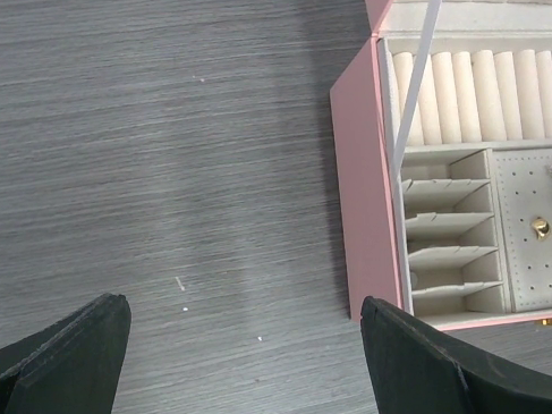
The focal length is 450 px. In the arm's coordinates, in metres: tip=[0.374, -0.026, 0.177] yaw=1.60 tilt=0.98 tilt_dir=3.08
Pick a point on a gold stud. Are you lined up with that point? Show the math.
Gold stud: at (541, 226)
Where the gripper would land, going straight down: (215, 299)
Gap right in the picture ≈ 0.186 m
Gap up in the picture ≈ 0.043 m
Picture right, in the arm's axes = (cos(yaw), sin(yaw)) = (cos(1.60), sin(1.60)) = (-0.029, 1.000)
Picture up, in the arm's axes = (-sin(yaw), cos(yaw)) = (-1.000, -0.029)
Move = gap right · picture right + gap up · picture up = 0.186 · (-0.029, 1.000) + 0.043 · (-1.000, -0.029) = (-0.048, 0.185) m
Target = tip + move = (0.374, -0.026) + (-0.048, 0.185) = (0.326, 0.159) m
Length of the move = √((-0.048)² + 0.185²) = 0.191 m
Lined up (within 0.02 m)? 0.191 ≥ 0.02, so no
